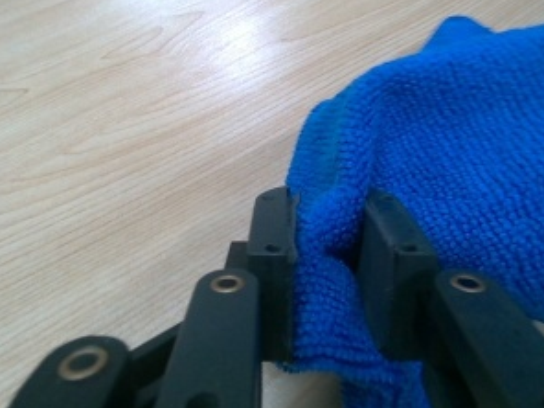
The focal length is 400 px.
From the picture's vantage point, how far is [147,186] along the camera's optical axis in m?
0.157

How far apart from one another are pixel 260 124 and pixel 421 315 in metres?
0.118

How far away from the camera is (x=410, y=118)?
0.407ft

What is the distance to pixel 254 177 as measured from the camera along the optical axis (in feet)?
0.520

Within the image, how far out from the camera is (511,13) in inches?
8.51

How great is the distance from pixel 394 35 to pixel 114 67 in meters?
0.144

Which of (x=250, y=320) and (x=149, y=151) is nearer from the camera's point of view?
(x=250, y=320)

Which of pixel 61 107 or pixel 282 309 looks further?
pixel 61 107

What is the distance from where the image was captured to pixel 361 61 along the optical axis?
196mm

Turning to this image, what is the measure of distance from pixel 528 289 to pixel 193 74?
0.537ft

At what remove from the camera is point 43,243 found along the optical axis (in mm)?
145

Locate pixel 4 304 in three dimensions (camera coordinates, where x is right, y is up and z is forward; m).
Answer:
(-0.088, -0.033, 0.133)

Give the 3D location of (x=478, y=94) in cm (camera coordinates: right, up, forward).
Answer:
(6.1, 3.2, 11.4)

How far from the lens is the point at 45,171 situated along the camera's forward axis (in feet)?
0.535

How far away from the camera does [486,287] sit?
0.220 feet

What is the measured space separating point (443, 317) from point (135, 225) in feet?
0.378

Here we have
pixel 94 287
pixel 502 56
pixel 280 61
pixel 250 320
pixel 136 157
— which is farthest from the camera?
pixel 280 61

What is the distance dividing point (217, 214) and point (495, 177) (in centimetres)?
9.3

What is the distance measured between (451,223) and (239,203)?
7.5 centimetres

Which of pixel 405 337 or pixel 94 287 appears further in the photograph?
pixel 94 287

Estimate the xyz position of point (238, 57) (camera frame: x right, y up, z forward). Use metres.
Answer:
(-0.017, 0.073, 0.200)

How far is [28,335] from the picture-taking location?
5.01 inches

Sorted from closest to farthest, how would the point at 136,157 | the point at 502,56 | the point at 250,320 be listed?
1. the point at 250,320
2. the point at 502,56
3. the point at 136,157
